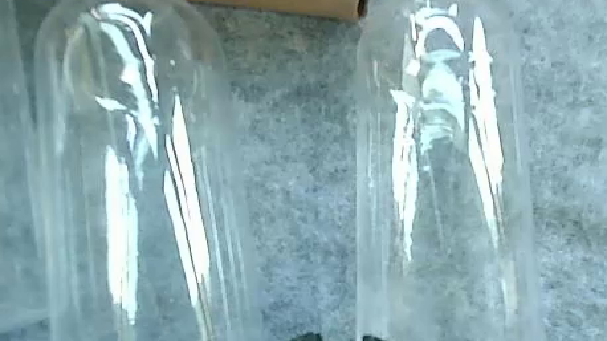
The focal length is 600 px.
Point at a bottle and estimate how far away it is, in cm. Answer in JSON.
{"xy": [447, 276], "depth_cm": 15.8}
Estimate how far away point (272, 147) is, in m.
0.160
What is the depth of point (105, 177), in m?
0.140
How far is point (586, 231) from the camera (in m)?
0.170
